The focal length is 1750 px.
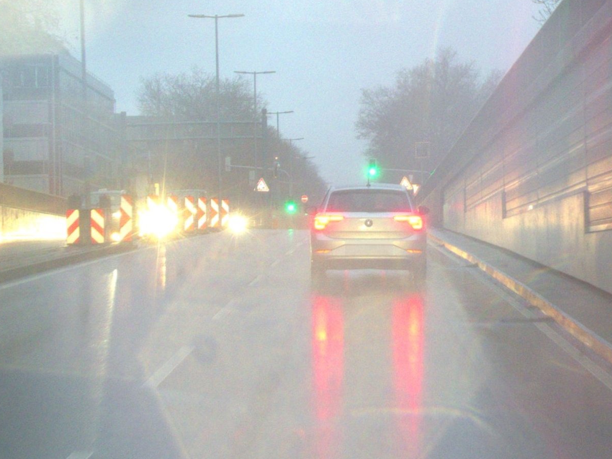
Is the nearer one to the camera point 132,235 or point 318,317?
point 318,317

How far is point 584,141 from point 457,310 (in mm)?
3252

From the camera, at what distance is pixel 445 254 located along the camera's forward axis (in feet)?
80.0

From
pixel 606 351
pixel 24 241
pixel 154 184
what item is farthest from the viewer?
pixel 154 184

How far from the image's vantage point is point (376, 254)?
80.0 ft

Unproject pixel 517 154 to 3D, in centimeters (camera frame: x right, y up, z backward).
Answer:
(404, 143, -3335)

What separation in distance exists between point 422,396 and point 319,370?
4.85 ft

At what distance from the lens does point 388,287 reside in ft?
80.0

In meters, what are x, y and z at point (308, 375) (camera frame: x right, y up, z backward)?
(0.03, -2.02, -24.30)

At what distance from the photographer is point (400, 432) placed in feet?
79.7

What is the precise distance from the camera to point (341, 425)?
24452 millimetres

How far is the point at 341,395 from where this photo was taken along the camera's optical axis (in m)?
24.6

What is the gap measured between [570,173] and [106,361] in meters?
15.1

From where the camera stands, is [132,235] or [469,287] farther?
[132,235]

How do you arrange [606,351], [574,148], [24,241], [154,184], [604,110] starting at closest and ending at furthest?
[606,351] → [604,110] → [574,148] → [24,241] → [154,184]

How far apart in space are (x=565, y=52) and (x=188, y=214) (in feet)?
76.4

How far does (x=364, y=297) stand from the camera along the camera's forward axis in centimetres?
2446

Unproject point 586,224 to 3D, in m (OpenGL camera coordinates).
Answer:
(3.55, 0.07, -22.02)

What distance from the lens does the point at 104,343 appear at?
36888mm

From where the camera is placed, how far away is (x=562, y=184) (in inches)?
988

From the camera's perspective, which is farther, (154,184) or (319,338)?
(154,184)

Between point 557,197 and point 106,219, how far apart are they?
13.2 m

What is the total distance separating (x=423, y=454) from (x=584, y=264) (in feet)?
12.5
